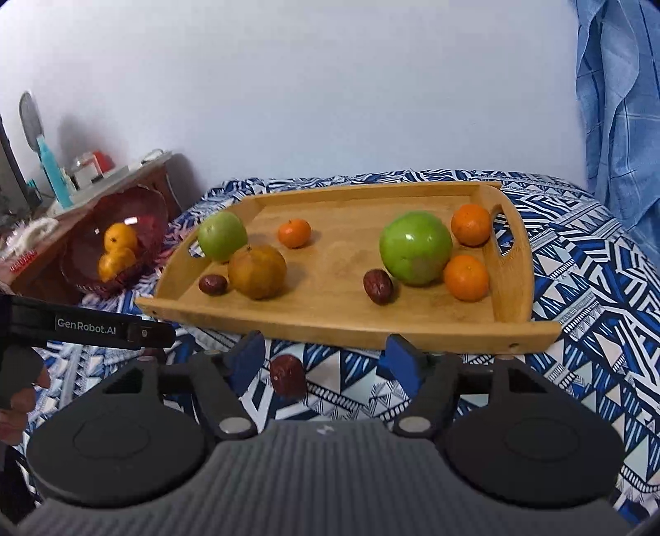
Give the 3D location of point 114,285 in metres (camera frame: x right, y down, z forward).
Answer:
(-0.311, 0.031, 0.374)

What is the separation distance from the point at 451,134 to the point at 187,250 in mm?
495

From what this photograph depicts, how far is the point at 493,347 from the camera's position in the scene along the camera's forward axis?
0.573 ft

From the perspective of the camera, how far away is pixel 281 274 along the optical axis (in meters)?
0.264

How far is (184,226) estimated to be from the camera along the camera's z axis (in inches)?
21.81

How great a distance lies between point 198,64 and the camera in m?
0.550

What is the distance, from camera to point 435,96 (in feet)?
1.579

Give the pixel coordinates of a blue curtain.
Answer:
(619,124)

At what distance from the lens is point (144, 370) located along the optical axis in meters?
0.075

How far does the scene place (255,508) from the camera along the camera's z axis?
3.5cm

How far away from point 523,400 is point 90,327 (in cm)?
20.2

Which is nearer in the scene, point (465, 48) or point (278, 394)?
point (278, 394)

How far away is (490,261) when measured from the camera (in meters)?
0.244

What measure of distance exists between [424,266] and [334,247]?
0.405 feet

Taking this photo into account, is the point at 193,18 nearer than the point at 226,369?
No

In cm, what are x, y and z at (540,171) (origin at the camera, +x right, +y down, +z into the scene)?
(42.8, -18.5, 48.8)

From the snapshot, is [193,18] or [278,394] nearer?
[278,394]

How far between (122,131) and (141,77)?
7.61 inches
